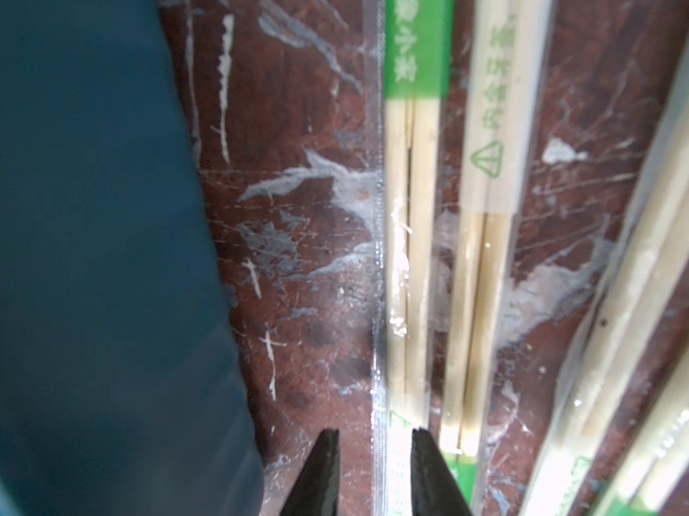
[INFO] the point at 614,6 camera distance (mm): 58
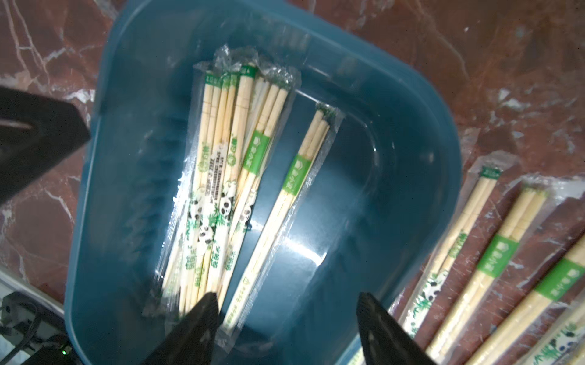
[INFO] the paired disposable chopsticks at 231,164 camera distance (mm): 143
